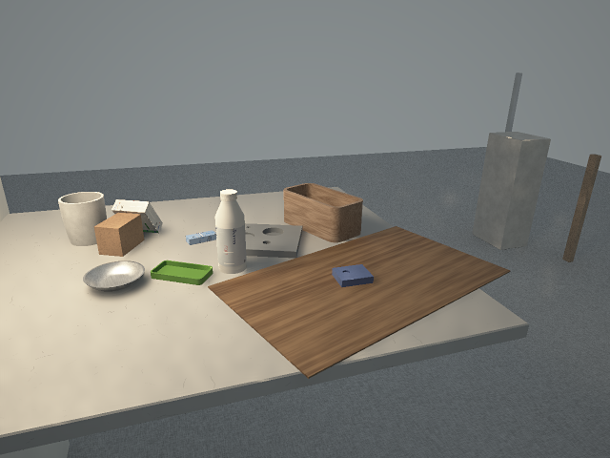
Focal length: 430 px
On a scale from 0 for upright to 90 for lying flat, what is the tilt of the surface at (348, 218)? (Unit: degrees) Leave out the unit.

0

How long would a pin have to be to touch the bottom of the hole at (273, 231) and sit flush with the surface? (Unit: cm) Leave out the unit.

1.2

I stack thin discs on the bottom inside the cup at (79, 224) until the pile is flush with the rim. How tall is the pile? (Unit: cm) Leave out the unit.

9.5

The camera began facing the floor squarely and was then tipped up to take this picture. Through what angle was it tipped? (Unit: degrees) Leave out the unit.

68

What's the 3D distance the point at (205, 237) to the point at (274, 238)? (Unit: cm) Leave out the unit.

15.1

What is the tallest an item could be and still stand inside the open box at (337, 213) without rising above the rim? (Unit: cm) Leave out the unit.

7.5

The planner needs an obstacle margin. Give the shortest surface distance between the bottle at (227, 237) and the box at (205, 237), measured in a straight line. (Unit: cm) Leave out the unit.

11.6

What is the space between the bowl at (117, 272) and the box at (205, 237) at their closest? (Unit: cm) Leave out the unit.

14.2

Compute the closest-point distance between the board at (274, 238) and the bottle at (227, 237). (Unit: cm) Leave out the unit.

2.7

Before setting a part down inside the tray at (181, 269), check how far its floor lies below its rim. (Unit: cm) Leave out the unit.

1.0

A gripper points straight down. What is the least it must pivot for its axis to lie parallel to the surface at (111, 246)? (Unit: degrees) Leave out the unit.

0

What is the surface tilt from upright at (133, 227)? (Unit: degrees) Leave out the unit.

0

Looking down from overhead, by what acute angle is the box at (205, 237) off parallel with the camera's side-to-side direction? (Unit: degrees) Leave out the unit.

32

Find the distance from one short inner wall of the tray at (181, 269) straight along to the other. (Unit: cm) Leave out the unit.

9.9

